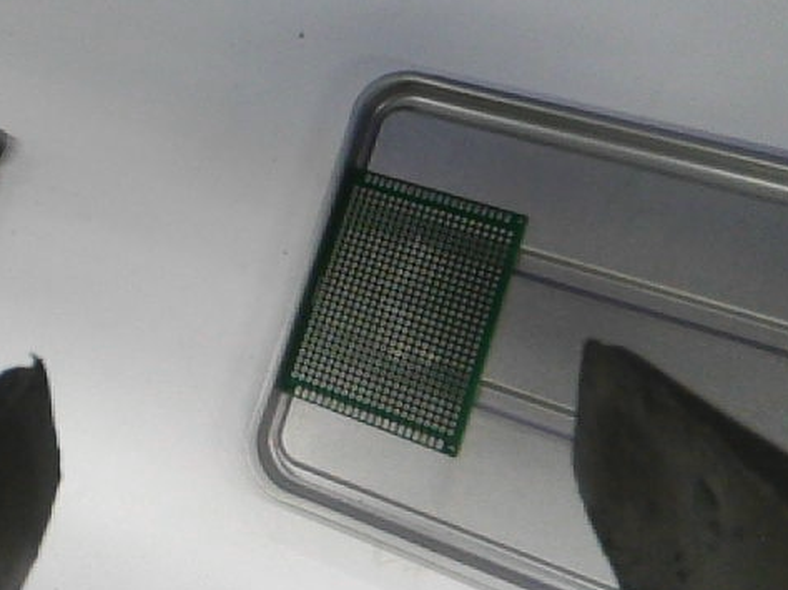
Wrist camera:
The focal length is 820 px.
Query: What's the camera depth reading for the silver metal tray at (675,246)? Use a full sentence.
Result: Seen from the camera, the silver metal tray lies at a depth of 10.1 inches.
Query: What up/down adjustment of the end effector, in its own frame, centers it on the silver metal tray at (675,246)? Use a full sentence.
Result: In gripper coordinates, the vertical correction needed to align with the silver metal tray at (675,246) is 1.4 inches down.
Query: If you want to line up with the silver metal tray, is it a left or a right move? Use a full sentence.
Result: To reach the silver metal tray, the hand has to go right.
